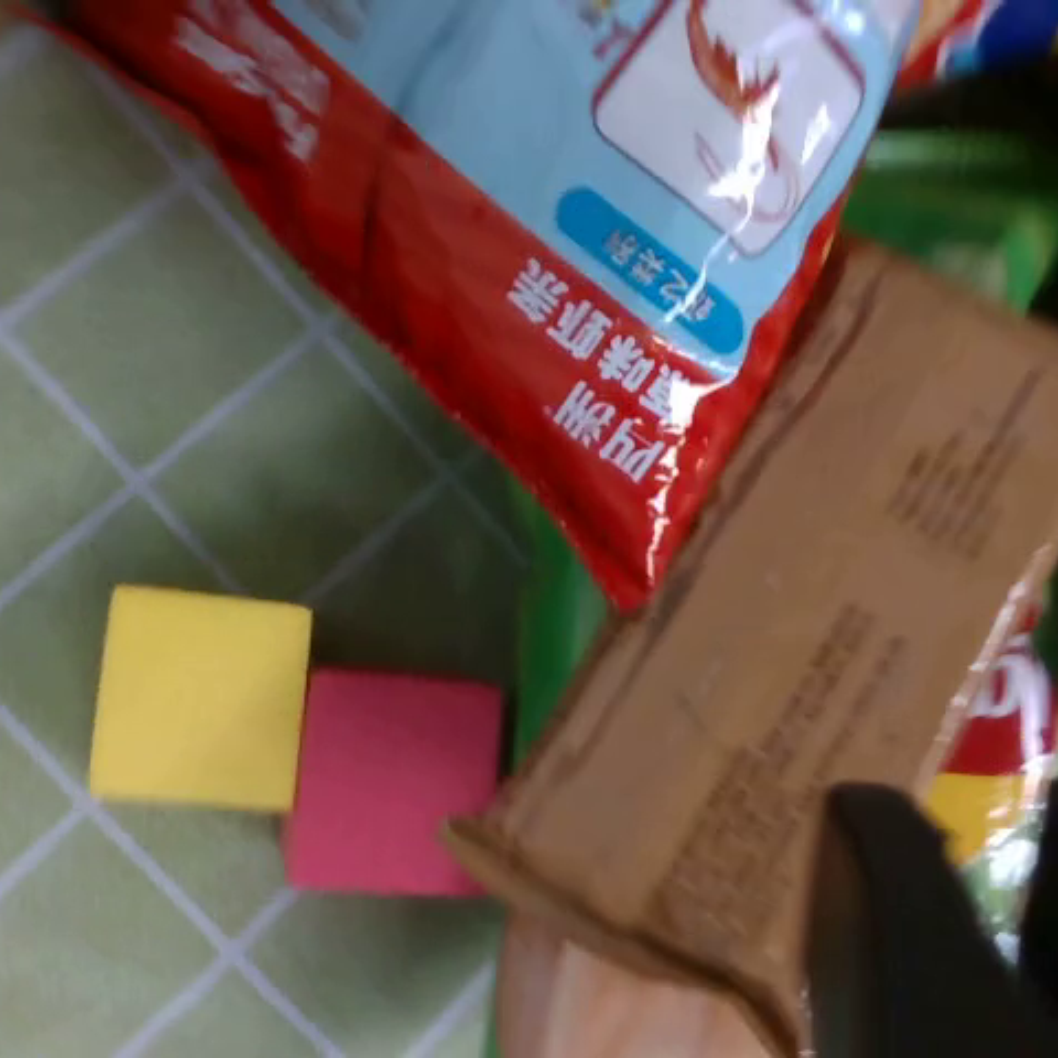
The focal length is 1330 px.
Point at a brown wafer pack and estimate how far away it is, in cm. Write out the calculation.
Location: (814, 684)
Opposite edges: (615, 957), (984, 300)
Size in pixels = √((984 − 615)² + (957 − 300)²) = 754 px
Real size ≈ 11.9 cm
Distance = focal length × real size / size in pixels = 1330 × 11.9 / 754 = 21.0 cm
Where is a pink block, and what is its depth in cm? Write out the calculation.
Location: (395, 779)
Opposite edges: (381, 892), (402, 675)
Size in pixels = √((402 − 381)² + (892 − 675)²) = 218 px
Real size ≈ 3.8 cm
Distance = focal length × real size / size in pixels = 1330 × 3.8 / 218 = 23.2 cm
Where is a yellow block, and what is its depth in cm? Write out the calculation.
Location: (197, 693)
Opposite edges: (189, 806), (212, 595)
Size in pixels = √((212 − 189)² + (806 − 595)²) = 212 px
Real size ≈ 3.7 cm
Distance = focal length × real size / size in pixels = 1330 × 3.7 / 212 = 23.2 cm
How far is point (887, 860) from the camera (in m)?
0.095
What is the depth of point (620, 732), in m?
0.201
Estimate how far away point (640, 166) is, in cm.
19.5
